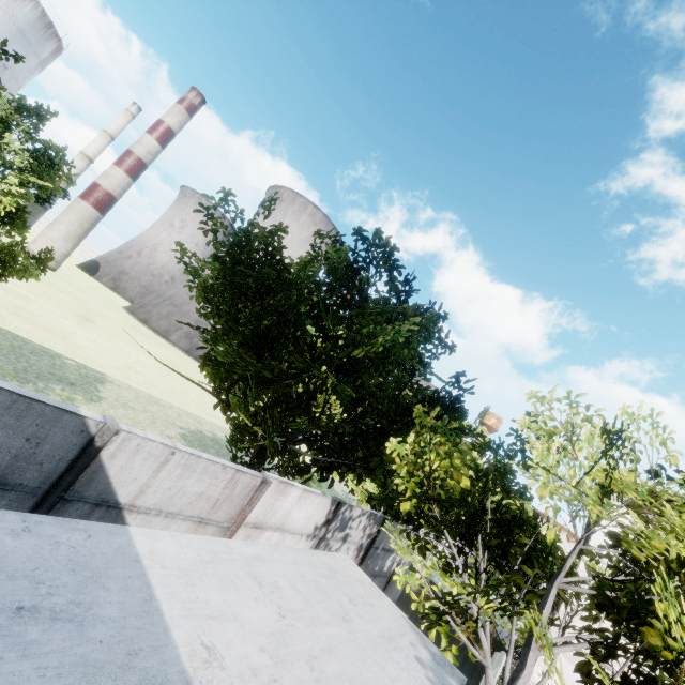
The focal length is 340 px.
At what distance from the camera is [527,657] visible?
548cm

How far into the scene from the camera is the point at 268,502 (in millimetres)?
6512

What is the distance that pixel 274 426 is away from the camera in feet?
26.5

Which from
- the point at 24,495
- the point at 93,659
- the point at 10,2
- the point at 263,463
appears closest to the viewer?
the point at 93,659

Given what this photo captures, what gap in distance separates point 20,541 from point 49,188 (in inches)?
444

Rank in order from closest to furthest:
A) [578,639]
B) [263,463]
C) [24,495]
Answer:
1. [24,495]
2. [578,639]
3. [263,463]

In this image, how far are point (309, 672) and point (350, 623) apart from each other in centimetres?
126

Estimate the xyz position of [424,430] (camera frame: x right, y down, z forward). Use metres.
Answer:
(1.30, 1.40, 5.45)

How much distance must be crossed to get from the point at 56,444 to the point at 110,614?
7.82ft

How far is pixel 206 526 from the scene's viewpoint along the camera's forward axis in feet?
18.0

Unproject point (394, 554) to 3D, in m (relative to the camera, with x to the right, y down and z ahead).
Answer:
(1.77, 7.24, 11.66)

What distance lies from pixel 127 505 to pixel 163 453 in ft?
2.59

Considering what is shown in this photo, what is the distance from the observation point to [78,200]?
52875 millimetres

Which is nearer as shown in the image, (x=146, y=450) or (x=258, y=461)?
(x=146, y=450)

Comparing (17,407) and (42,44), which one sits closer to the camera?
(17,407)

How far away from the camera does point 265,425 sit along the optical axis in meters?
8.32

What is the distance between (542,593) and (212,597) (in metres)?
6.99

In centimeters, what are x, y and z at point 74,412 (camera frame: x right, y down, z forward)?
(-290, 76, 371)

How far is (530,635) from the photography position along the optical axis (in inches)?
222

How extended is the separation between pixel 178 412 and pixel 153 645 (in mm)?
23026

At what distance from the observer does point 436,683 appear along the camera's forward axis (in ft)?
12.4

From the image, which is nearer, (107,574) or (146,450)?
(107,574)

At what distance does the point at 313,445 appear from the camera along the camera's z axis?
10.3 metres
